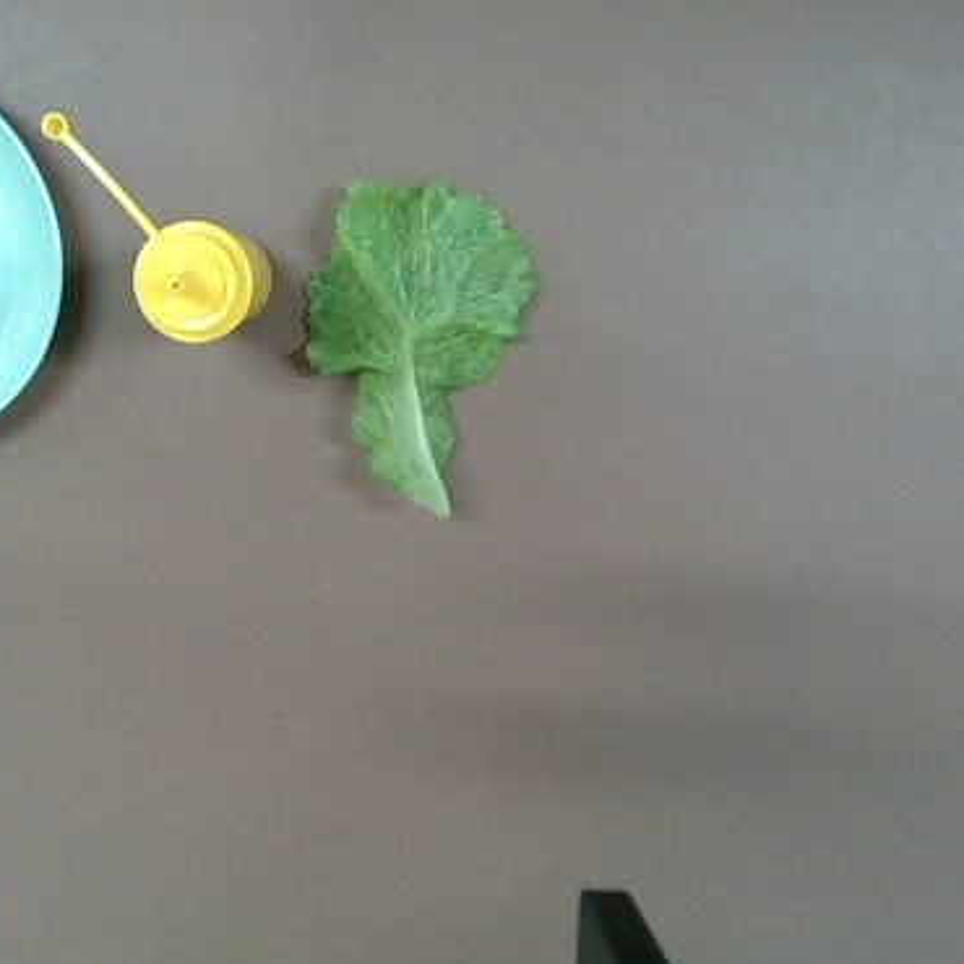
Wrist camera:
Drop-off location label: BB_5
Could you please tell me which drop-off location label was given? BB_5
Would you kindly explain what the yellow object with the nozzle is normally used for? It is normally used for squeezing out a sauce or condiment, such as mustard.
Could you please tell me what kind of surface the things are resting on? A plain greyish-brown surface
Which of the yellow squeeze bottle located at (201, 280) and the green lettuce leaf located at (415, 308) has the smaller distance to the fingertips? the yellow squeeze bottle
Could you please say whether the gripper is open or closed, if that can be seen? I can't tell, because only one dark tip is visible at the bottom edge of the photo.
